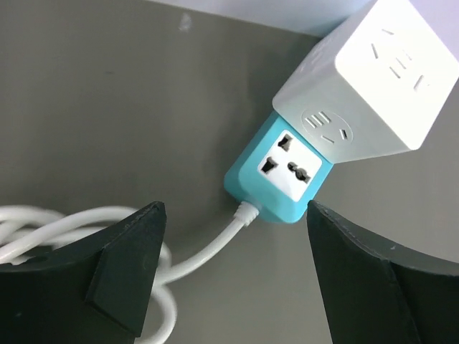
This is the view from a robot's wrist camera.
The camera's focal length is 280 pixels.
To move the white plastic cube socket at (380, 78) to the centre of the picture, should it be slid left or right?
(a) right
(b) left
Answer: (b) left
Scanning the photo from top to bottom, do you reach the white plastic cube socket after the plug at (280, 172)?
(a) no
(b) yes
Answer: (a) no
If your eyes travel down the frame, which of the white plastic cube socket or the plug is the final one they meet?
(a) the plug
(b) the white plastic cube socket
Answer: (a) the plug
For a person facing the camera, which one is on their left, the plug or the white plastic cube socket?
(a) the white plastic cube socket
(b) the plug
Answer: (a) the white plastic cube socket
